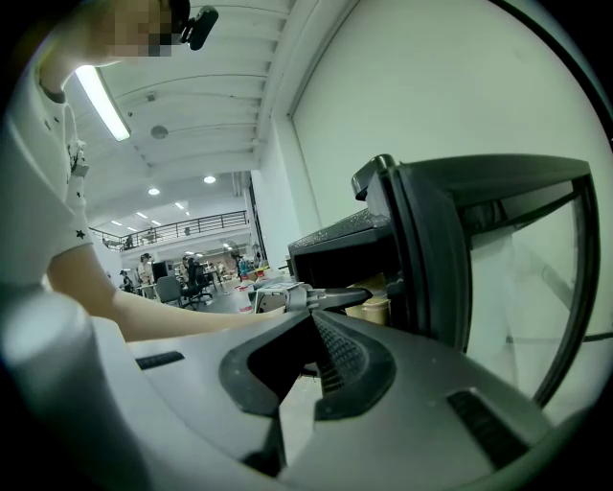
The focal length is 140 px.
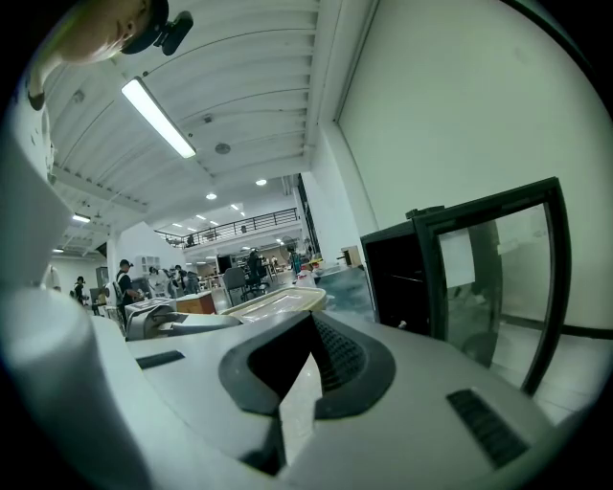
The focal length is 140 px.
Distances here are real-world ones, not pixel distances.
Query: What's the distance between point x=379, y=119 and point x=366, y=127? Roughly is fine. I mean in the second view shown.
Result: 20 centimetres
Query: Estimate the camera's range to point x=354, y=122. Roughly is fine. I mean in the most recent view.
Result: 125 centimetres
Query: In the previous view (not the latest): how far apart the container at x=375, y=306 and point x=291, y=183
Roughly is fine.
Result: 132 centimetres
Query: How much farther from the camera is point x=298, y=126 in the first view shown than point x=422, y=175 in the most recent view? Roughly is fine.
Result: 59 centimetres
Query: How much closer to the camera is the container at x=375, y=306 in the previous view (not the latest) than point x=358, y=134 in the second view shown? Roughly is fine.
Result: 107 centimetres
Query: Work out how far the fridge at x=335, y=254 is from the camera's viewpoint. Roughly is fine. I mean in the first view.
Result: 43 centimetres
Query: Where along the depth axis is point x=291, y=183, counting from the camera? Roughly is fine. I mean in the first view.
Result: 131 centimetres
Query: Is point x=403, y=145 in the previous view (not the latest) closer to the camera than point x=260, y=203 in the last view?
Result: yes
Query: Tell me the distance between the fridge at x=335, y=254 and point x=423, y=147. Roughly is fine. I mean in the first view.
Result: 60 centimetres
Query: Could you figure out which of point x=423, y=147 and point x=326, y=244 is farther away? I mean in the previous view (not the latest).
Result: point x=423, y=147
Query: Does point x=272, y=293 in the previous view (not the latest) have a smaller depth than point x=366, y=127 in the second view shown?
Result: yes
